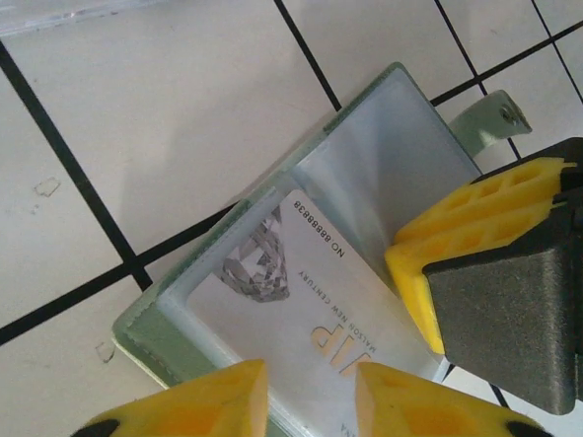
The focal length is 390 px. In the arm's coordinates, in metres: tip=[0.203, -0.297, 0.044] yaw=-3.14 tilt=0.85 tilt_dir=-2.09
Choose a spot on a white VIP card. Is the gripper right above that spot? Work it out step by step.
White VIP card: pixel (307, 296)
Going straight down, the gripper lands at: (266, 372)
Offset right in the picture ~ 0.014 m
Offset up in the picture ~ 0.023 m
Picture right, in the arm's axes = (cos(yaw), sin(yaw)) = (cos(-3.14), sin(-3.14)) = (-1.000, -0.002)
Picture up, in the arm's axes = (-sin(yaw), cos(yaw)) = (0.002, -1.000)
Move = offset right * picture right + offset up * picture up = 0.014 * (-1.000, -0.002) + 0.023 * (0.002, -1.000) = (-0.014, -0.023) m
Goal = tip + move = (0.203, -0.297) + (-0.014, -0.023) = (0.189, -0.320) m
Length of the move = sqrt((-0.014)**2 + (-0.023)**2) = 0.027 m
Lined up (within 0.02 m)? 0.027 >= 0.02, so no
